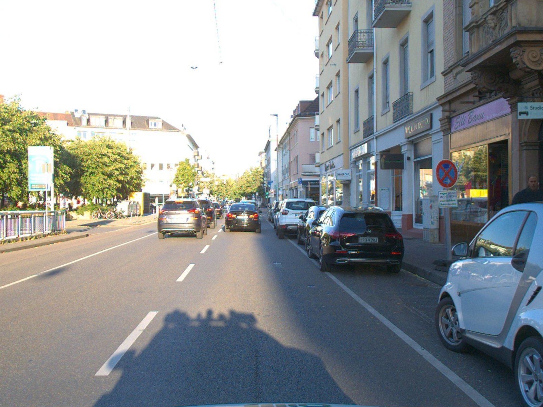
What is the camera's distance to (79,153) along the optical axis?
4712cm

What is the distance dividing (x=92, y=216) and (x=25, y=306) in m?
40.8

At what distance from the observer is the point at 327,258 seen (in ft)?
40.4

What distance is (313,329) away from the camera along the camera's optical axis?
6909 mm

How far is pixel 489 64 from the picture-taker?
41.7 feet

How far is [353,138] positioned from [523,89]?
20.1 metres

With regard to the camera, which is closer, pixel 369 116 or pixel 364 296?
pixel 364 296

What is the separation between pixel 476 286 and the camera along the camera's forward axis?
17.6ft

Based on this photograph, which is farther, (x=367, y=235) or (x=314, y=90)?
(x=314, y=90)

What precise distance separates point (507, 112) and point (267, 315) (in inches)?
355

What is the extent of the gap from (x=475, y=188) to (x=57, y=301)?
44.7 feet

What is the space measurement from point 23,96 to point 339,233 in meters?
32.8

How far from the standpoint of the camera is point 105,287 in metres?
10.1

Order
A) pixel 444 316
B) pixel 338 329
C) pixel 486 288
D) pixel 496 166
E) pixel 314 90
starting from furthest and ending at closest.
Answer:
pixel 314 90 > pixel 496 166 > pixel 338 329 > pixel 444 316 > pixel 486 288

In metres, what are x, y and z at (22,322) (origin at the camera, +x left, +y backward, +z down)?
(3.19, -6.97, 1.45)

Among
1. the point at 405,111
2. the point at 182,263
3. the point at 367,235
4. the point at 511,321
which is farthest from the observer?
the point at 405,111

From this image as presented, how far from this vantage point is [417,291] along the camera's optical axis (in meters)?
10.0

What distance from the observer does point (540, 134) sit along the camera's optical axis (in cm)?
1267

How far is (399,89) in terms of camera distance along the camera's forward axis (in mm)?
22916

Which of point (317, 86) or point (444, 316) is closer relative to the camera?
point (444, 316)

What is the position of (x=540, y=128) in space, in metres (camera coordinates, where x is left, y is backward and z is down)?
(-6.15, -12.66, -1.63)

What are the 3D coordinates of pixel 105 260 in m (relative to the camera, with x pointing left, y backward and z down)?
(4.51, -14.77, 1.48)

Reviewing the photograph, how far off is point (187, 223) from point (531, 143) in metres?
13.8
